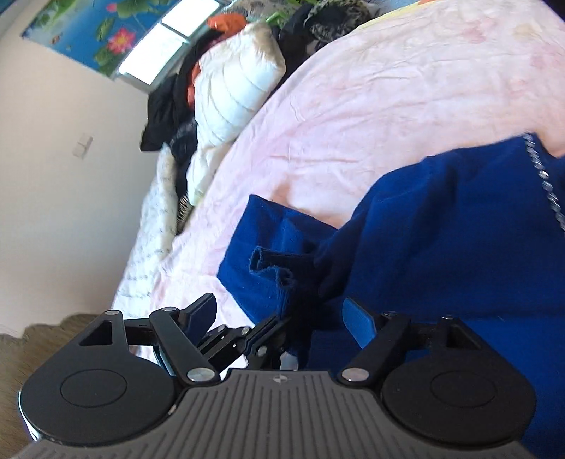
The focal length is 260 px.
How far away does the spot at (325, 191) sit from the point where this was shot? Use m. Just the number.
0.276
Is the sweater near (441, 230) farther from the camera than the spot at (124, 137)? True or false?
false
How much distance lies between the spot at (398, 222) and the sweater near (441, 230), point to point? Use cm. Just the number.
3.2
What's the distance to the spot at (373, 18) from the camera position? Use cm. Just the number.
38.4
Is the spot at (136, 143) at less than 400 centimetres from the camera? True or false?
true
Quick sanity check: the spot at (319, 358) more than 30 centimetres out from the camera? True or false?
false
